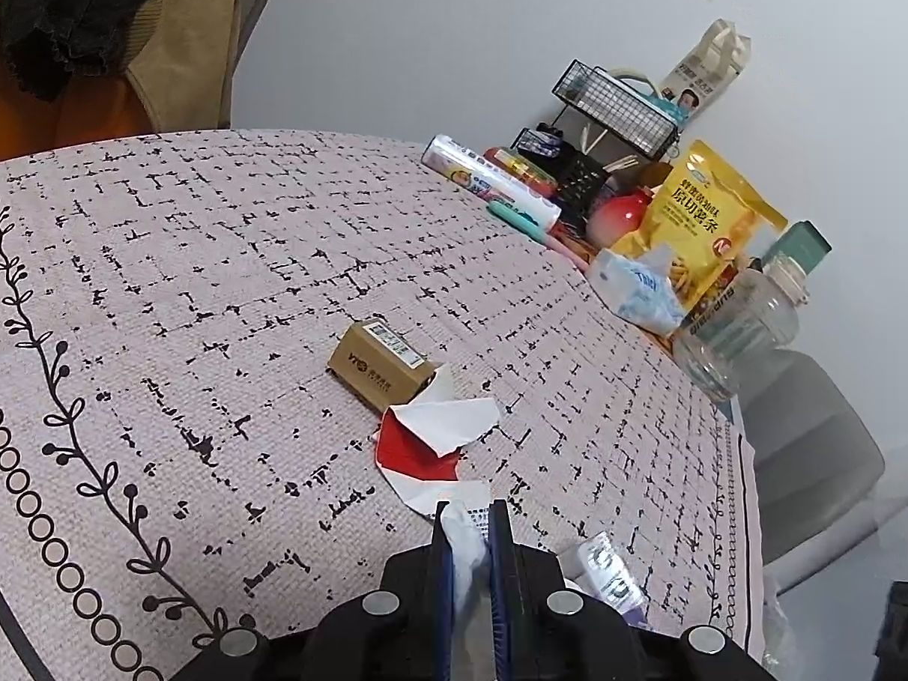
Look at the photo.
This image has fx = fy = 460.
What would you say the width of the small cardboard box near (374, 360) is (cm)? Leave out the unit.
=> 4.6
What's the depth of the small cardboard box near (374, 360) in this frame (cm)? Leave out the unit.
=> 22.1
